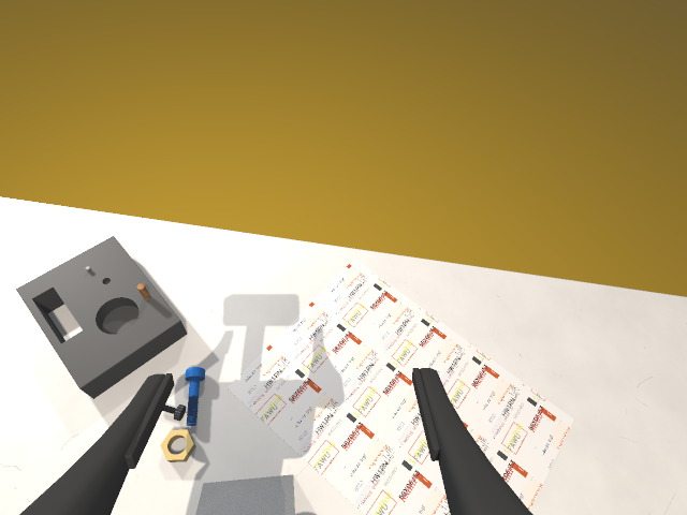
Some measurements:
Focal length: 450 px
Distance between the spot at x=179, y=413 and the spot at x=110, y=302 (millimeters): 136 mm
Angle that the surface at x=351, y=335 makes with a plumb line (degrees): 90 deg
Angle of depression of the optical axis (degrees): 57 deg
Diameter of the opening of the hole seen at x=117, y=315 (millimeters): 40 mm
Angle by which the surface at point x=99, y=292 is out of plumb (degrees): 90 deg
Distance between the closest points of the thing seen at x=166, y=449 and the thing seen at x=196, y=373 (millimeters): 5 mm
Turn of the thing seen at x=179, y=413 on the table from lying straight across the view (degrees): 15 deg
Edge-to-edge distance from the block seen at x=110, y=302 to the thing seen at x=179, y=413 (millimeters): 47 mm
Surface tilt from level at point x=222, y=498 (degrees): 48 deg
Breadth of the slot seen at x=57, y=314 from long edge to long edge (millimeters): 21 mm
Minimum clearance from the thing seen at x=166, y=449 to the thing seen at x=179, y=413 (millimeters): 10 mm
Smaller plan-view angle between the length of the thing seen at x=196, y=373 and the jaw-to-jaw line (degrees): 86 deg
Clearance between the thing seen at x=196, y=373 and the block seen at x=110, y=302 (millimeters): 37 mm
